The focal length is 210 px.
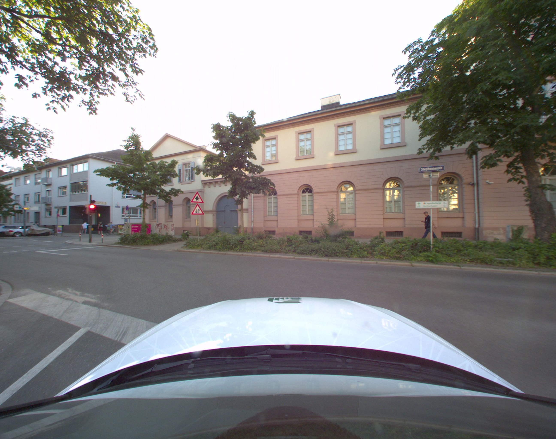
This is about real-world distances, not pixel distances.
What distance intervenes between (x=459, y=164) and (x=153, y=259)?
17.3 m

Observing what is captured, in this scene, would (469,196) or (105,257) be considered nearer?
(105,257)

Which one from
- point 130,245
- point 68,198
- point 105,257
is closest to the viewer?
point 105,257

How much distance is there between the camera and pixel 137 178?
16524 mm

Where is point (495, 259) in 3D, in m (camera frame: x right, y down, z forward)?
(7.32, 1.38, 7.12)

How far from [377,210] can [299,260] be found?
8321 millimetres

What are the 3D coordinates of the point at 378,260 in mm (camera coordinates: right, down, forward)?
(3725, 1622, 8041)

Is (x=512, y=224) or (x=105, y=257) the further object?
(x=512, y=224)

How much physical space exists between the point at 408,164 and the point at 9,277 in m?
18.7

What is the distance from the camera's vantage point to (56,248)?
14.2 metres

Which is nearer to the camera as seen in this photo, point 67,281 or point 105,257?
point 67,281

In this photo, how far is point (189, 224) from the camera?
21558 millimetres

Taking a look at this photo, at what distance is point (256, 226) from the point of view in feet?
59.1

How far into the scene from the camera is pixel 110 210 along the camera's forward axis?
102 ft

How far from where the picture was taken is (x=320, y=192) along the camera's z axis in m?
15.8

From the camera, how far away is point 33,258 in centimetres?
978

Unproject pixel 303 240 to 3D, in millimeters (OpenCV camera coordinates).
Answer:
(1149, 1160, 10845)

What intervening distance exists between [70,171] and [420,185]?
44.4m

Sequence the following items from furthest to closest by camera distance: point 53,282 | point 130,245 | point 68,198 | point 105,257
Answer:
point 68,198
point 130,245
point 105,257
point 53,282

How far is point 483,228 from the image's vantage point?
37.8ft

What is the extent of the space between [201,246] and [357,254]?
9.00m

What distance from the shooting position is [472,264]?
707 cm

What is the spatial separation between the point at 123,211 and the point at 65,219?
12.6 meters
